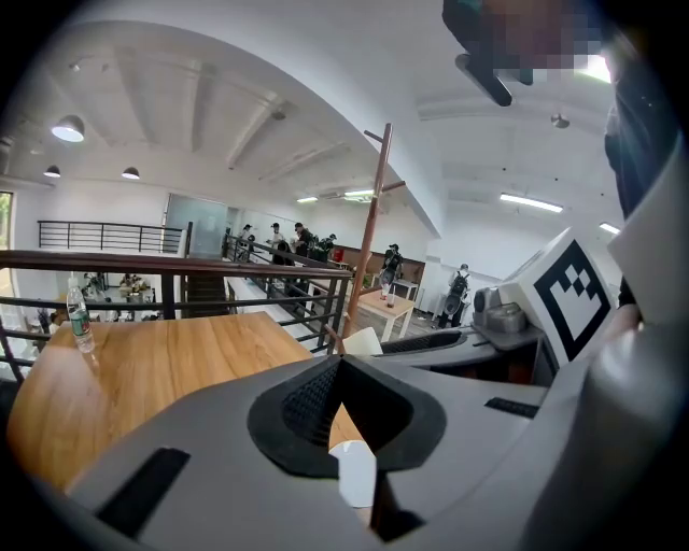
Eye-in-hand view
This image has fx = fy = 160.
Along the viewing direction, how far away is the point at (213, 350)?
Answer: 1.4ft from the camera.
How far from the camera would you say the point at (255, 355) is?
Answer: 1.6ft, roughly.
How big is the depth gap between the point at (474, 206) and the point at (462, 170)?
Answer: Roughly 2.6ft.
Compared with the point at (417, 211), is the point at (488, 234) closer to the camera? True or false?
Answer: False.
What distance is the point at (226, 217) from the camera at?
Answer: Somewhere near 15.1ft.
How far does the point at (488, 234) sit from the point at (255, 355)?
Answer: roughly 15.9ft
